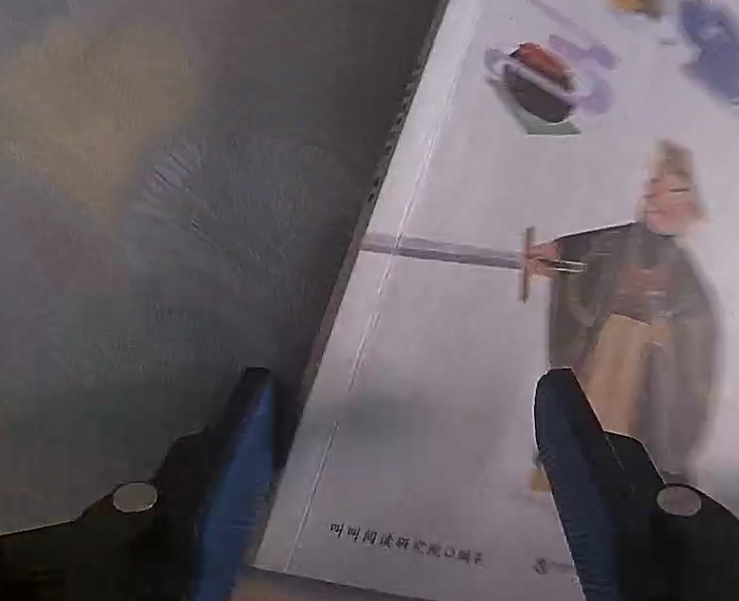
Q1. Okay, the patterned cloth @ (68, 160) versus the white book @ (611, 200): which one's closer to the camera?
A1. The patterned cloth

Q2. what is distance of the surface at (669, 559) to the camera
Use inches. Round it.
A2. 3in

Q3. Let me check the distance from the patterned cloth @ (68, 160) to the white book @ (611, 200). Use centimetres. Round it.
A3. 13cm

